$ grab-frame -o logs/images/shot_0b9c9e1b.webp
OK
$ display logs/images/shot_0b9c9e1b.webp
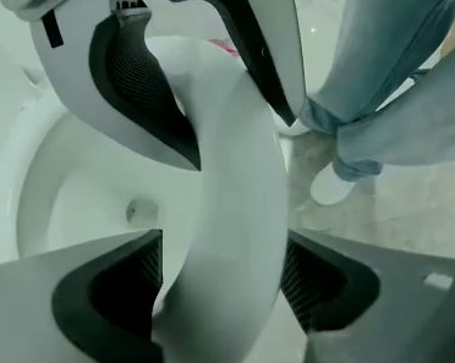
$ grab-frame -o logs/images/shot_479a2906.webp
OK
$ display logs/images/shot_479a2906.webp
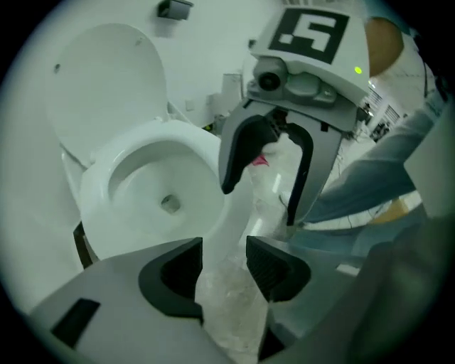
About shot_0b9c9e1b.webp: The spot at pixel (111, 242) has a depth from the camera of 6 cm.
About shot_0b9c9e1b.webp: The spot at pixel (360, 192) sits 54 cm from the camera.
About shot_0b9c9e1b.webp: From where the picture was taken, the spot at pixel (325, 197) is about 52 cm away.
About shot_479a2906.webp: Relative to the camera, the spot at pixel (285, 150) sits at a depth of 108 cm.
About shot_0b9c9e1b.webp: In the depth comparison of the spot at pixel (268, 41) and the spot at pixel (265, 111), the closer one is the spot at pixel (268, 41).
